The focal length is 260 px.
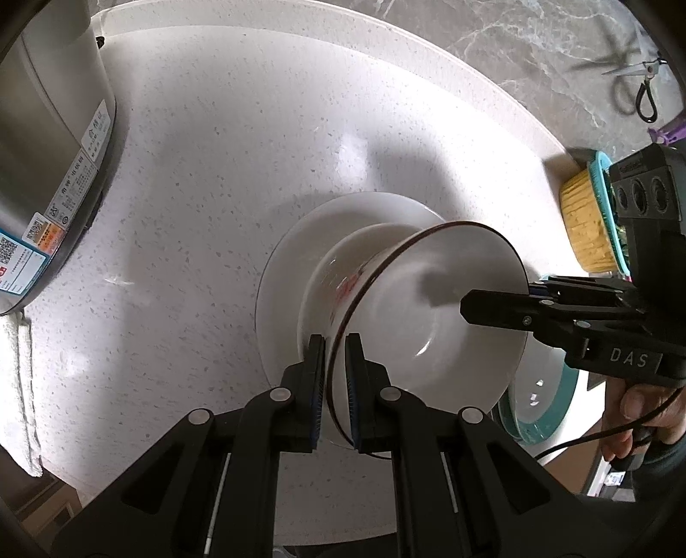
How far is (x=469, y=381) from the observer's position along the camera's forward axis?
14.7cm

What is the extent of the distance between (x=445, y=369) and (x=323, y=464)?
0.405 ft

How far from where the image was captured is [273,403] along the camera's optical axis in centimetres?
7.0

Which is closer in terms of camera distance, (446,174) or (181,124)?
(181,124)

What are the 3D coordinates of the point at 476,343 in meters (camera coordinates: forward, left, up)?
(0.154, -0.093, -0.044)

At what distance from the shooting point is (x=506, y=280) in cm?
14.2

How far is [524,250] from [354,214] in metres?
0.280

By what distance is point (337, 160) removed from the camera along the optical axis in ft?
0.743

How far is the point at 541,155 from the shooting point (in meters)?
0.376

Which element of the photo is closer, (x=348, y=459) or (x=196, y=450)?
(x=196, y=450)

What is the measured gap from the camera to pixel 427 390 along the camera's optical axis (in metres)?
0.152

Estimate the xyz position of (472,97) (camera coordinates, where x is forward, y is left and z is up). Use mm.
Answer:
(312, -222, 289)

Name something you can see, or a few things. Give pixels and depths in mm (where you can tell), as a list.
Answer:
- white bowl (429, 326): 159 mm
- white plate (292, 275): 138 mm
- teal tray (588, 223)
- white cloth (17, 386)

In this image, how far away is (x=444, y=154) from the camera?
0.897ft

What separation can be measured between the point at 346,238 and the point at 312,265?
0.026 meters

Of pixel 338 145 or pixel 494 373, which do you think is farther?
pixel 338 145

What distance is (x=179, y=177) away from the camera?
181 mm

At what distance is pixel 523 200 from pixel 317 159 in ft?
1.043
